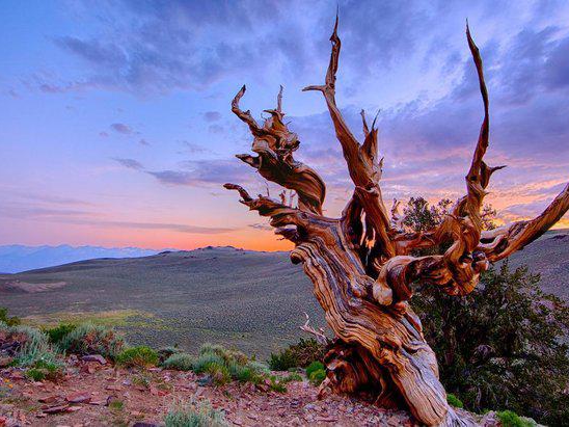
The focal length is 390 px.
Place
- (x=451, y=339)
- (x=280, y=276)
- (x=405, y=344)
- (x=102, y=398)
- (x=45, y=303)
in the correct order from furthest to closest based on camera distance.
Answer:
(x=280, y=276) > (x=45, y=303) > (x=451, y=339) > (x=405, y=344) > (x=102, y=398)

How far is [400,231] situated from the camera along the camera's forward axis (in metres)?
7.56

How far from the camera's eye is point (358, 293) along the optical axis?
6301 mm

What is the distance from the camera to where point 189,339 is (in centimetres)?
2363

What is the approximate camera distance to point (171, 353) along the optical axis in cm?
848

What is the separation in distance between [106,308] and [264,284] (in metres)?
25.3

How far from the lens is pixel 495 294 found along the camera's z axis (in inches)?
434

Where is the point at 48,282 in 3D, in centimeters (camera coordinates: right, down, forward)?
(-3466, 1011, 5961)

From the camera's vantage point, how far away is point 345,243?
23.3 feet

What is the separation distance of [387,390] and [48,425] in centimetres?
468

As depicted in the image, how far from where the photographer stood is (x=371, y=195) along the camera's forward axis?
251 inches

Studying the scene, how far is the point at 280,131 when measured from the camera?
25.2 feet

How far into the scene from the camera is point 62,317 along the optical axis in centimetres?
3152

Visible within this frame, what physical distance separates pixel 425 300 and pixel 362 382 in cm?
545

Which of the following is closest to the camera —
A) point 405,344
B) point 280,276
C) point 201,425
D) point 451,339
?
point 201,425

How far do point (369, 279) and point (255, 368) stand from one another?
366 centimetres

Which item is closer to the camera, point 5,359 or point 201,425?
point 201,425

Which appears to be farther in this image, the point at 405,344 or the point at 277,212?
the point at 277,212

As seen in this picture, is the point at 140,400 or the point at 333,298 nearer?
the point at 140,400

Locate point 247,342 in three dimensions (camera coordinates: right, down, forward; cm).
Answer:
(-216, 772, 2350)

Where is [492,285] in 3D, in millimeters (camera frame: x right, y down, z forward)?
(6167, 2121, 11163)

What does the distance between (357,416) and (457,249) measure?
2.91 metres

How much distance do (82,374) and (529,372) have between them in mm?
10813
